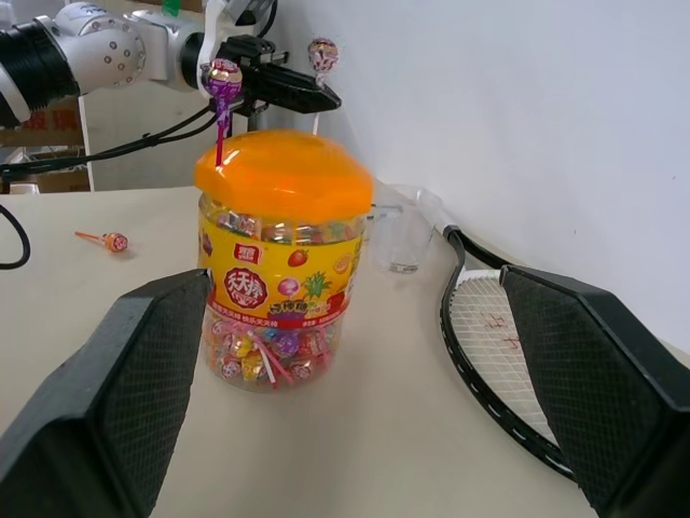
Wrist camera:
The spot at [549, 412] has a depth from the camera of 3.2 inches.
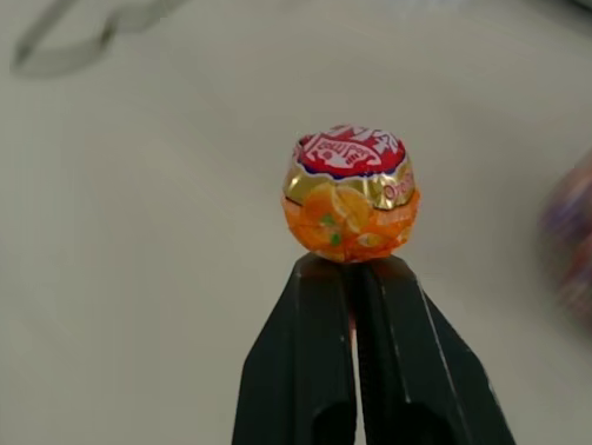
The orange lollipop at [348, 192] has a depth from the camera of 3.2 inches.
